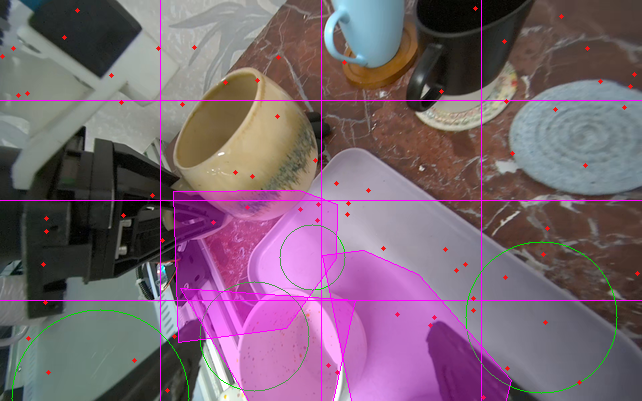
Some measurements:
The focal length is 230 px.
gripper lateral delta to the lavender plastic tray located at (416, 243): Right: 0.112 m
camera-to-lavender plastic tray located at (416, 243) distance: 0.238 m
